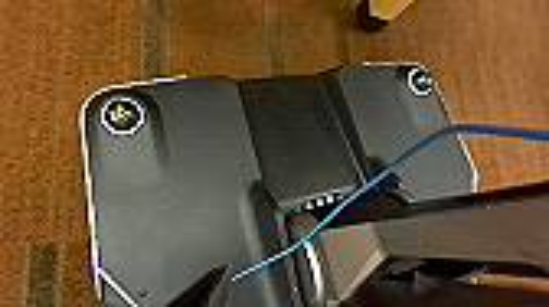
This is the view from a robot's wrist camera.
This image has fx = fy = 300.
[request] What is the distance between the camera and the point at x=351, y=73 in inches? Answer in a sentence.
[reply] The distance from the camera to the point at x=351, y=73 is 21.7 inches.
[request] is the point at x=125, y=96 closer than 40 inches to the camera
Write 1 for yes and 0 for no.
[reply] 1
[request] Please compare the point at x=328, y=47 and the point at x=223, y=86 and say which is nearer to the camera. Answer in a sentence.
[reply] Measured from the camera, the closer of the point at x=328, y=47 and the point at x=223, y=86 is the point at x=223, y=86.
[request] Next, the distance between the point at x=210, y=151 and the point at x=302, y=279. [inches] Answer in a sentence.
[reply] The point at x=302, y=279 lies at a distance from the point at x=210, y=151 of about 8.3 inches.
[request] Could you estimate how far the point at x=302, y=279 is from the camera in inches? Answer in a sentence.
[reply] From where the picture was taken, the point at x=302, y=279 is about 14.0 inches away.
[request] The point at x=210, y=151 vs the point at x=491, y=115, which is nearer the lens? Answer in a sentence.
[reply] Of the point at x=210, y=151 and the point at x=491, y=115, the lower depth value goes to the point at x=210, y=151.
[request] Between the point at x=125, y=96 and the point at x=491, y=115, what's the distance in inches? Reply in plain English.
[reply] Straight-line distance, the point at x=125, y=96 to the point at x=491, y=115: 46.4 inches.
